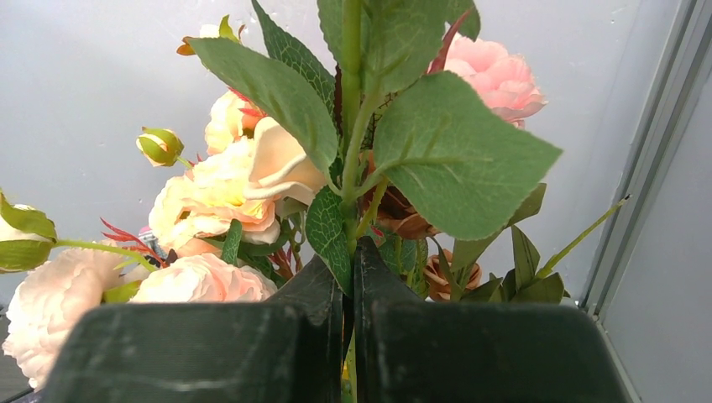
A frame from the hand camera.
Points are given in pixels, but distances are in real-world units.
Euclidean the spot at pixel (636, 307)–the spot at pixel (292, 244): 0.509 metres
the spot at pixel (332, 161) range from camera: 0.102 metres
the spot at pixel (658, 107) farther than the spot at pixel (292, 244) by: 0.159 metres
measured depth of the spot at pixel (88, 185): 0.561 metres
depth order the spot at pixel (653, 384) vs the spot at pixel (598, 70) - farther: The spot at pixel (653, 384)
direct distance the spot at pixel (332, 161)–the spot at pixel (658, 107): 0.463 metres
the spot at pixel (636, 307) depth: 0.494 metres
